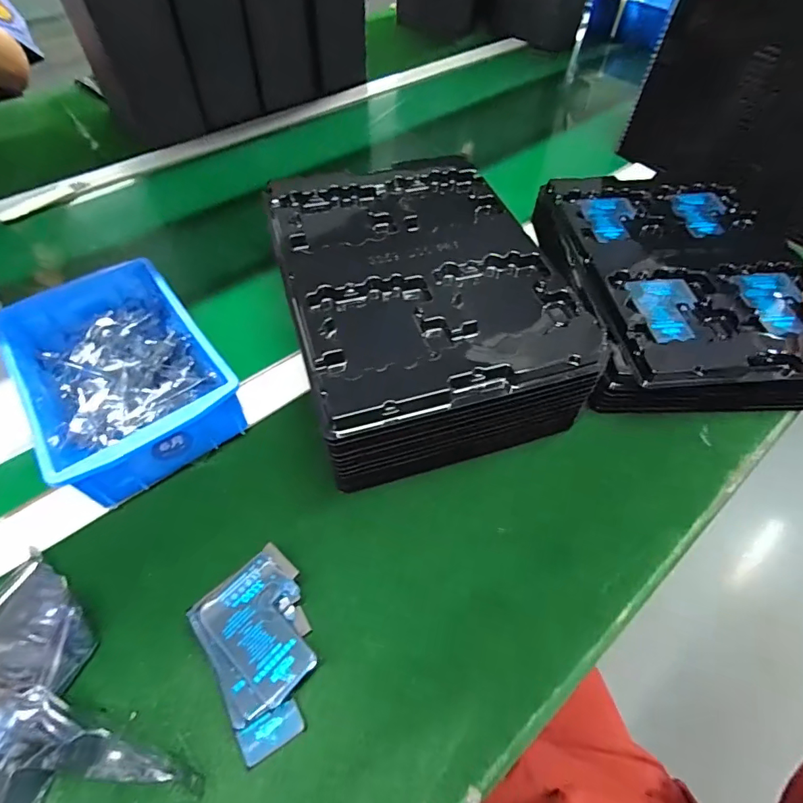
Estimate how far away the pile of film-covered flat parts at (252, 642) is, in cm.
27.8
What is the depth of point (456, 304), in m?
0.349
